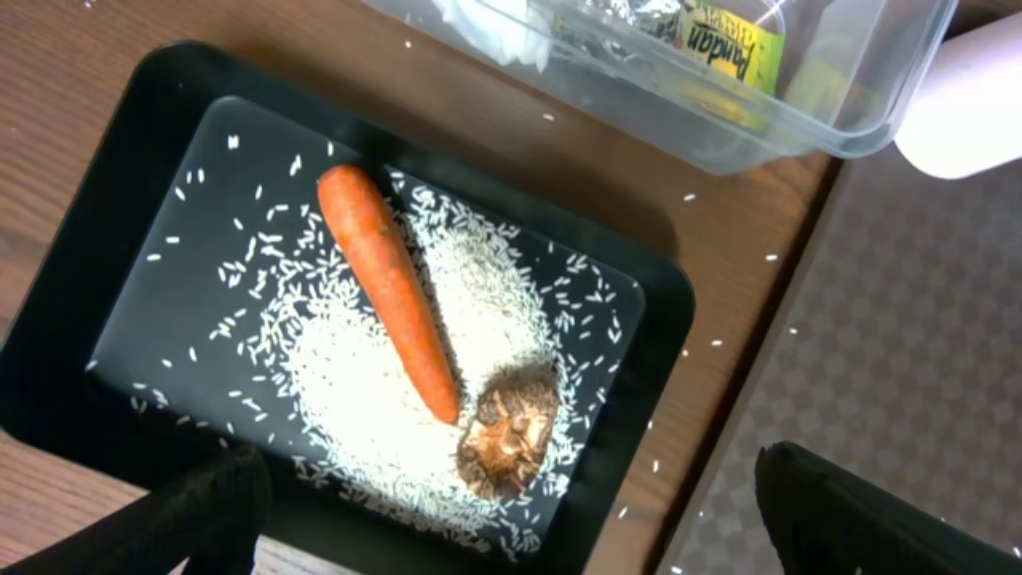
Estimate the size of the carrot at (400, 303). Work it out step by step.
Physical span ≈ 13.4 cm
Edge pixels: (333, 168), (458, 418)
Span in the image = √((458 - 333)² + (418 - 168)²) = 280 px
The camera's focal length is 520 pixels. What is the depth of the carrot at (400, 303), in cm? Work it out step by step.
Depth = focal length · physical span / span in the image = 520 · 13.4 / 280 = 24.9 cm
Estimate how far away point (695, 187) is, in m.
0.28
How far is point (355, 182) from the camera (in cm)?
23.9
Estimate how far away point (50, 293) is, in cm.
22.8
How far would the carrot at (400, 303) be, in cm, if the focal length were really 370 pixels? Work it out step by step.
Depth = focal length · physical span / span in the image = 370 · 13.4 / 280 = 17.7 cm
